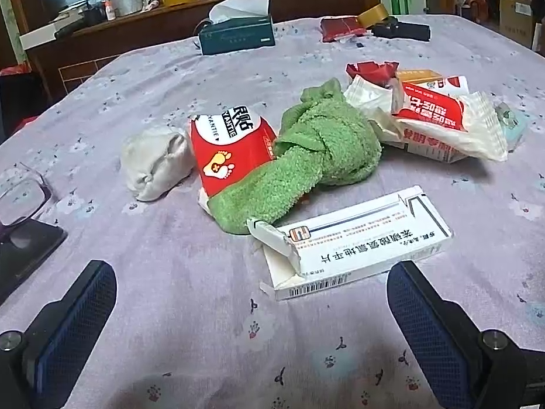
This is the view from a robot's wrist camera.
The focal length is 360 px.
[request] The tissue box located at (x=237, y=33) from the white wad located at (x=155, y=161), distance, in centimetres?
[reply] 47 cm.
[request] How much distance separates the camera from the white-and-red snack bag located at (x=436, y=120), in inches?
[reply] 9 in.
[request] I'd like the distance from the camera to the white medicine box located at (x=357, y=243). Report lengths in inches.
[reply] 8 in.
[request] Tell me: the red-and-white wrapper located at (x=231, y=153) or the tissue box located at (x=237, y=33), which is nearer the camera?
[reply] The red-and-white wrapper.
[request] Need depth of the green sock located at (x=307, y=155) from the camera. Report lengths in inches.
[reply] 9 in.
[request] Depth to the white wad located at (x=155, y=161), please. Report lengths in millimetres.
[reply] 271 mm.
